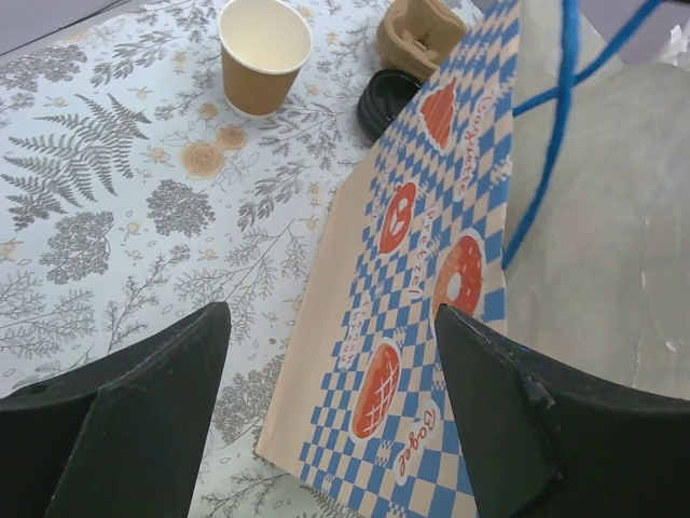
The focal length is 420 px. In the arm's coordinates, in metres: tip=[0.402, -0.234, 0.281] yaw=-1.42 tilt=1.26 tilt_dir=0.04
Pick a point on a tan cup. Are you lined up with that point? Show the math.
Tan cup: at (264, 35)
Going straight down, the gripper lands at: (241, 381)
Error right in the picture ≈ -0.016 m (measured parallel to the ground, though from here the point appears right of the landing spot)
Error up in the picture ≈ 0.327 m
Picture right, in the arm's axes = (cos(yaw), sin(yaw)) = (cos(-1.42), sin(-1.42)) = (0.150, -0.989)
Picture up, in the arm's axes = (-sin(yaw), cos(yaw)) = (0.989, 0.150)
Move = error right × picture right + error up × picture up = -0.016 × (0.150, -0.989) + 0.327 × (0.989, 0.150) = (0.321, 0.065) m
Target = tip + move = (0.402, -0.234) + (0.321, 0.065) = (0.723, -0.169) m
Length of the move = √(0.321² + 0.065²) = 0.328 m
Lined up (within 0.02 m)? 0.328 ≥ 0.02, so no
